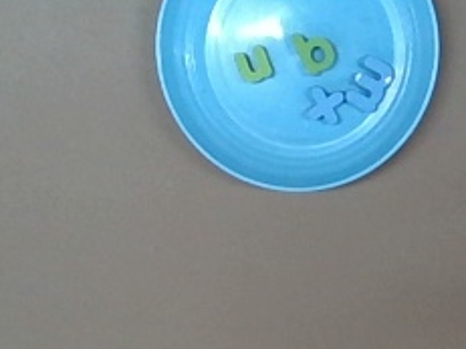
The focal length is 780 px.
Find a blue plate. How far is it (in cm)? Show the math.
Position in the image: (295, 43)
Endpoints: (158, 47), (438, 47)
Size in the image = 438 - 158 = 280 px
Physical size ≈ 19.9 cm
Depth = focal length · physical size / size in the image = 780 · 19.9 / 280 = 55.4 cm
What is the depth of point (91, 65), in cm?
57.9
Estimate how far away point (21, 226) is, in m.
0.61
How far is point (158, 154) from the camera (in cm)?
59.2
